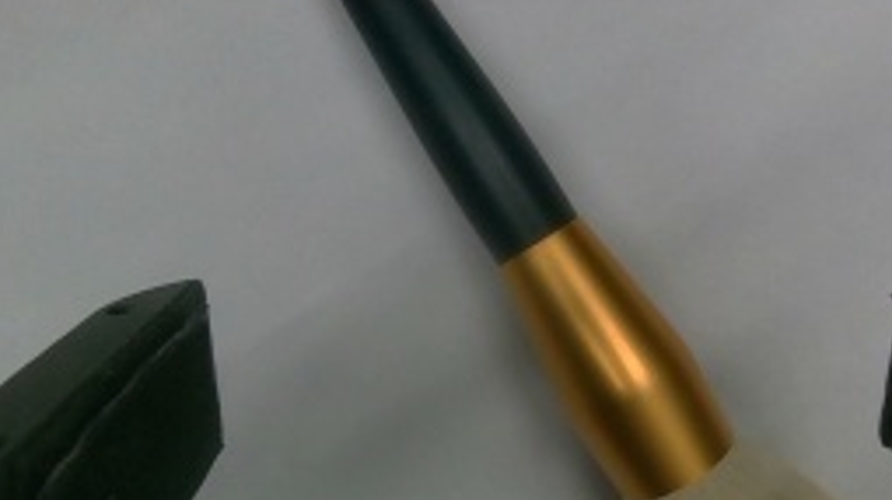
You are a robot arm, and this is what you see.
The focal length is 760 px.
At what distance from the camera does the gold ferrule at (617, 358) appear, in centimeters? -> 12.7 cm
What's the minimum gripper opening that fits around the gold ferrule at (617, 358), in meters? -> 0.022 m
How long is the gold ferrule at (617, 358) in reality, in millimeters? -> 47 mm
